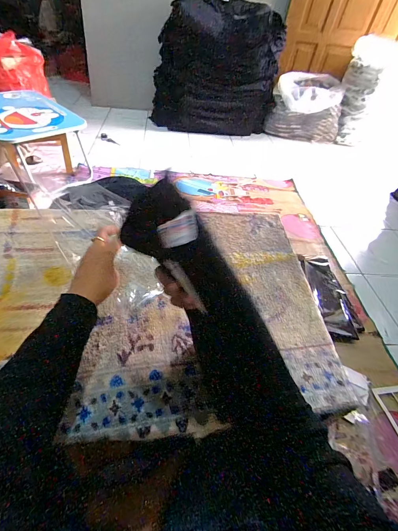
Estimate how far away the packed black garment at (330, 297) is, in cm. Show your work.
Edges: (304, 255), (348, 341)
Real size ≈ 34.1 cm
Apparent size = √((348 - 304)² + (341 - 255)²) = 97 px
Focal length ≈ 280 px
Distance from the camera = focal length × real size / apparent size = 280 × 34.1 / 97 = 98.4 cm
